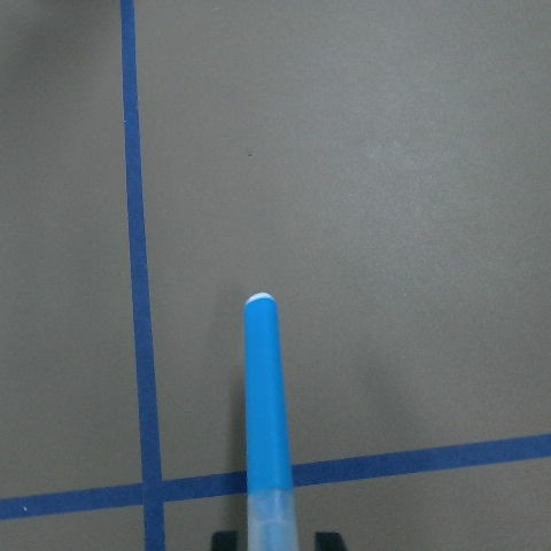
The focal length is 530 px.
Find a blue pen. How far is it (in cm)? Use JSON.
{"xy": [271, 513], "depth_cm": 16.4}
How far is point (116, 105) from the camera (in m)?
0.36
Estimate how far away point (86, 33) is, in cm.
38.8
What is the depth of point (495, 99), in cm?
31.7
